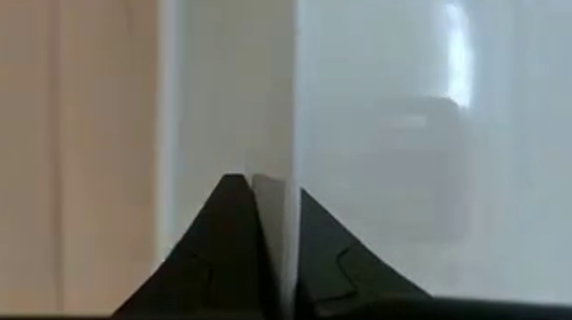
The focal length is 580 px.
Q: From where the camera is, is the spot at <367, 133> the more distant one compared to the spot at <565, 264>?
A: no
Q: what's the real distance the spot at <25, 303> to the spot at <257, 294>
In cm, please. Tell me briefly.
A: 21.0 cm or so.
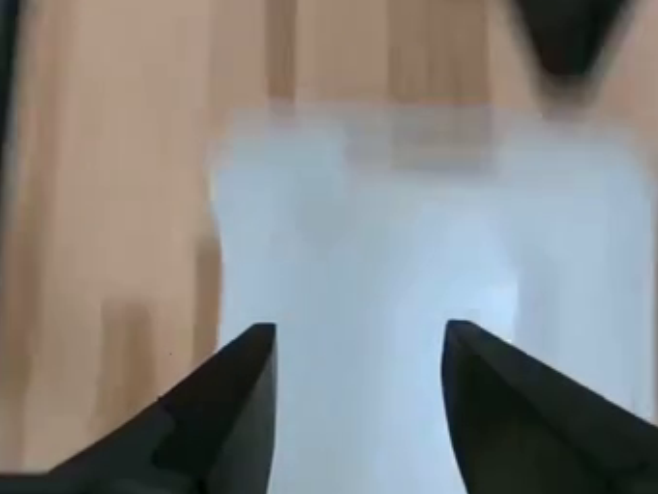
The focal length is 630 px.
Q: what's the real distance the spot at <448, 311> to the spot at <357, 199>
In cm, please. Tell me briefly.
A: 6.8 cm or so.
